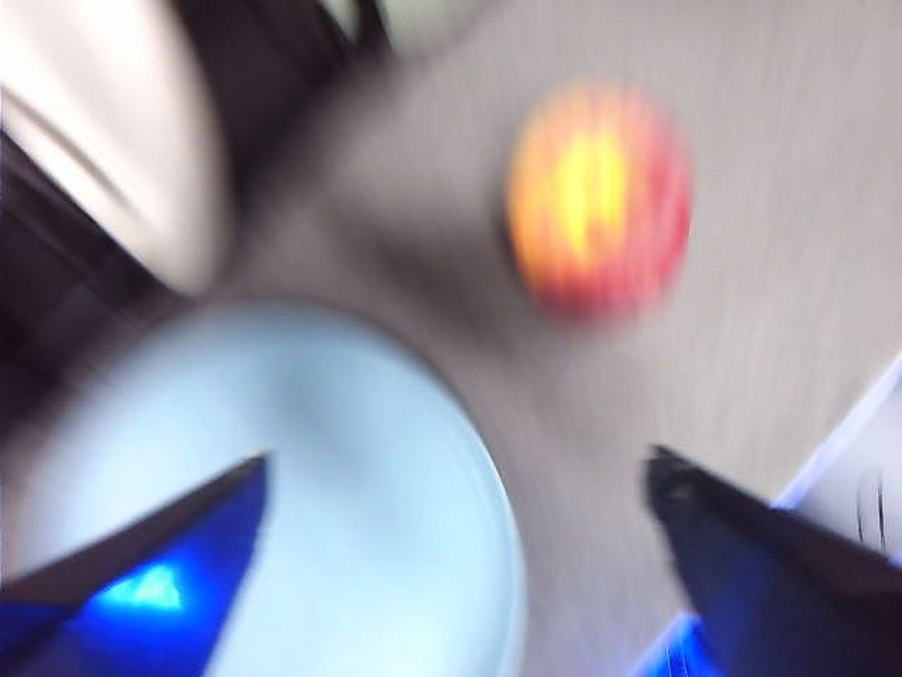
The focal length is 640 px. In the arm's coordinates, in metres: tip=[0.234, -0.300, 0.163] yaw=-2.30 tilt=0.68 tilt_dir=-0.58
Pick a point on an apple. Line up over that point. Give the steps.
Apple: at (599, 198)
Where the gripper would land: (505, 510)
Gap right in the image ≈ 0.041 m
Gap up in the image ≈ 0.105 m
Image right, in the arm's axes = (cos(yaw), sin(yaw)) = (cos(-2.30), sin(-2.30)) = (-0.666, -0.746)
Image up, in the arm's axes = (-sin(yaw), cos(yaw)) = (0.746, -0.666)
Move = gap right × image right + gap up × image up = 0.041 × (-0.666, -0.746) + 0.105 × (0.746, -0.666) = (0.051, -0.101) m
Goal = tip + move = (0.234, -0.300) + (0.051, -0.101) = (0.285, -0.401) m
Length of the move = √(0.051² + (-0.101)²) = 0.113 m
Lined up before the move (within 0.02 m)? 0.113 ≥ 0.02, so no
